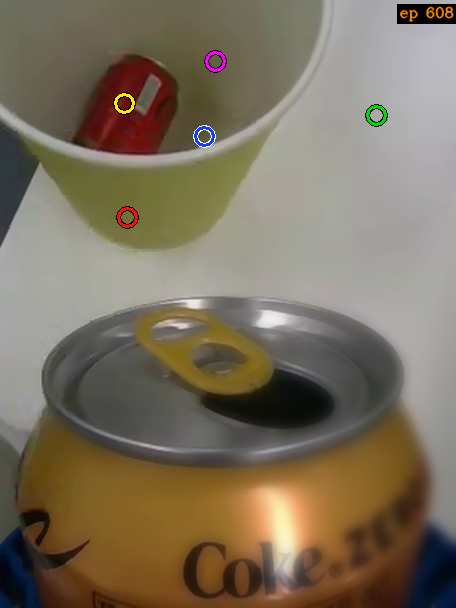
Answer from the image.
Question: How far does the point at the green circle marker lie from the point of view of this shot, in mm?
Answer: 575 mm

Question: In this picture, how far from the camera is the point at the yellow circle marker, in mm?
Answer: 478 mm

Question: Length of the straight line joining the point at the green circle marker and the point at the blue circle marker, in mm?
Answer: 172 mm

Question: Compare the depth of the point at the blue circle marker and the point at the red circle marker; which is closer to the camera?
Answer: the point at the red circle marker

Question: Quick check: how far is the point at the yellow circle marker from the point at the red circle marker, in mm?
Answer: 127 mm

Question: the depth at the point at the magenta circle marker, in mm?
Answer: 483 mm

